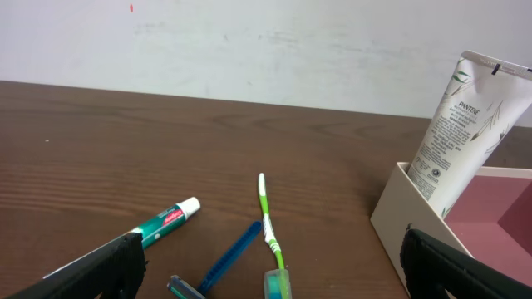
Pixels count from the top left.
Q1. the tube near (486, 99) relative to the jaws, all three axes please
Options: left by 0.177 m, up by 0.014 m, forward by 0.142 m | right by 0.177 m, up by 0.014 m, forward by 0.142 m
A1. right by 0.177 m, up by 0.014 m, forward by 0.142 m

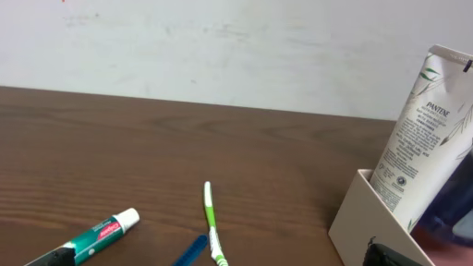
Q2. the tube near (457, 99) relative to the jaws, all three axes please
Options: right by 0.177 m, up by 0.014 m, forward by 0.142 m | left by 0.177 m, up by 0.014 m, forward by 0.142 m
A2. right by 0.177 m, up by 0.014 m, forward by 0.142 m

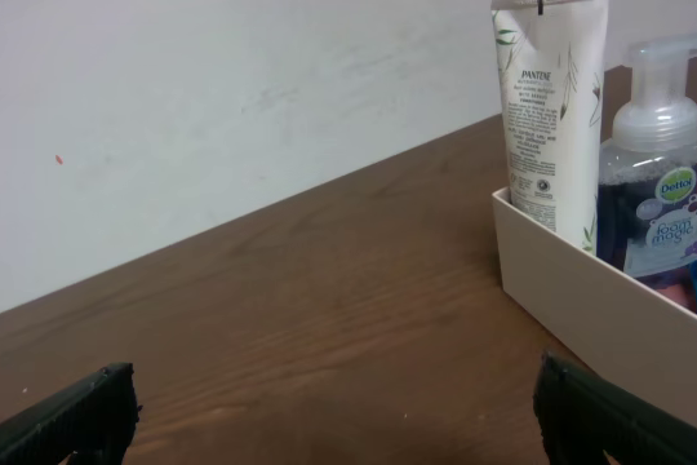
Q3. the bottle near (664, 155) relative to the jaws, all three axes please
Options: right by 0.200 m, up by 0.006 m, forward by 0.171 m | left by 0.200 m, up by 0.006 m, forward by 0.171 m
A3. right by 0.200 m, up by 0.006 m, forward by 0.171 m

